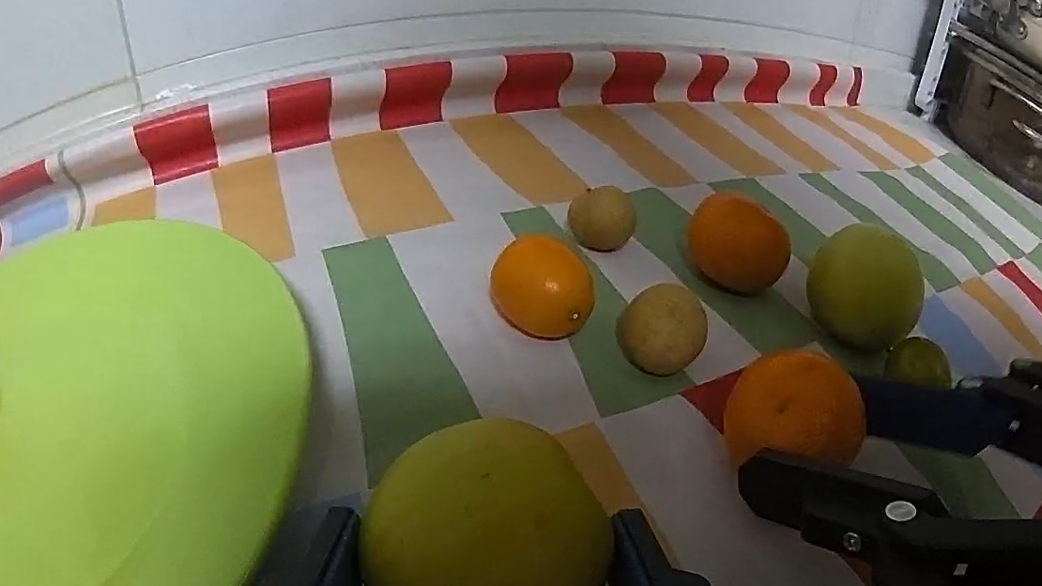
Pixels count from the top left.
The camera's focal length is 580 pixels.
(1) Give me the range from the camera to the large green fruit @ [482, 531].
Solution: Roughly 0.09 m
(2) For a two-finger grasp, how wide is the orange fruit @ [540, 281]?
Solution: Roughly 0.03 m
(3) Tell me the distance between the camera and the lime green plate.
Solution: Roughly 0.14 m
